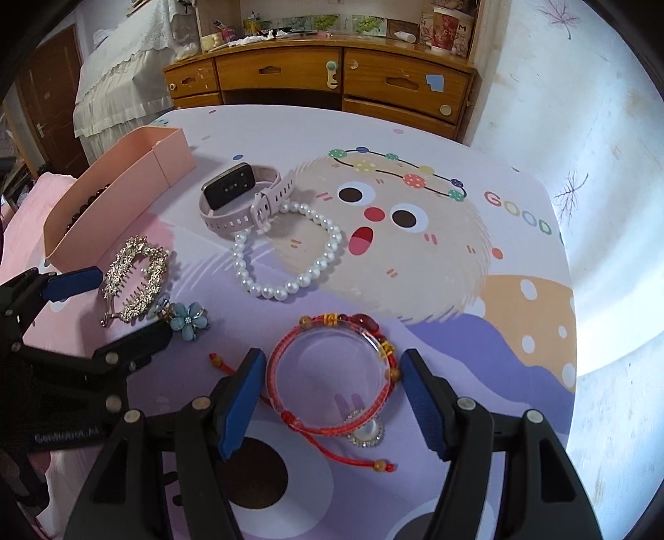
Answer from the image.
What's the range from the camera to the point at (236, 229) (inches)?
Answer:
approx. 6.1 in
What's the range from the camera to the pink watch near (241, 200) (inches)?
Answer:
approx. 7.2 in
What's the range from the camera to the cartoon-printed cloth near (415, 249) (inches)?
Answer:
approx. 6.3 in
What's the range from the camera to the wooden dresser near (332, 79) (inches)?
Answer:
approx. 21.3 in
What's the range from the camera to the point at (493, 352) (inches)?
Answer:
approx. 4.9 in
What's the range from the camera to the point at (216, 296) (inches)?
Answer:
approx. 5.6 in
